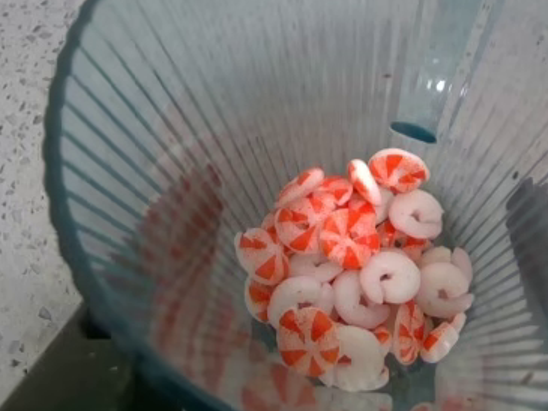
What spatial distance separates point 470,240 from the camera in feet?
0.437

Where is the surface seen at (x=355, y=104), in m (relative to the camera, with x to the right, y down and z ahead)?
(0.024, -0.030, 0.143)

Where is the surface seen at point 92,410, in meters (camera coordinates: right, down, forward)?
(-0.025, 0.029, 0.070)

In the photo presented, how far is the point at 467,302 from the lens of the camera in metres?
0.124

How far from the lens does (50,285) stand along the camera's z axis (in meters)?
0.168

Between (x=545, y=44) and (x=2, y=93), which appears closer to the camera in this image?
(x=545, y=44)

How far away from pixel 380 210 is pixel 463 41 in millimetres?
49

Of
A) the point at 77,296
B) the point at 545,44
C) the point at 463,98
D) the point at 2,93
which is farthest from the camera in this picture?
the point at 2,93

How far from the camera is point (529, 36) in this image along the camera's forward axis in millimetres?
109

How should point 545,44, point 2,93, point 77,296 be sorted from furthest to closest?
point 2,93 → point 77,296 → point 545,44

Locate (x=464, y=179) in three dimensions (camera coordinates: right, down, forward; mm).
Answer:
(55, -8, 136)

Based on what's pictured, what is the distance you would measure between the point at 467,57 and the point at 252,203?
2.77 inches

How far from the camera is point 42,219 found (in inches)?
7.01

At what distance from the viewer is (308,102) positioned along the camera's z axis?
141mm

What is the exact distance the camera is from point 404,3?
0.401 feet

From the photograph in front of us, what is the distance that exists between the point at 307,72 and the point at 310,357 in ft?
0.250

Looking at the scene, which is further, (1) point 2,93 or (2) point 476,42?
(1) point 2,93

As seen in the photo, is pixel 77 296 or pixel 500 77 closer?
pixel 500 77

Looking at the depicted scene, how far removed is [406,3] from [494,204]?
0.190ft

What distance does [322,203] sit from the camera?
0.134m

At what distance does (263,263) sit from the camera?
0.439 feet

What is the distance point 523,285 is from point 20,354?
0.151 metres

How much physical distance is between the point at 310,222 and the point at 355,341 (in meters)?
0.034
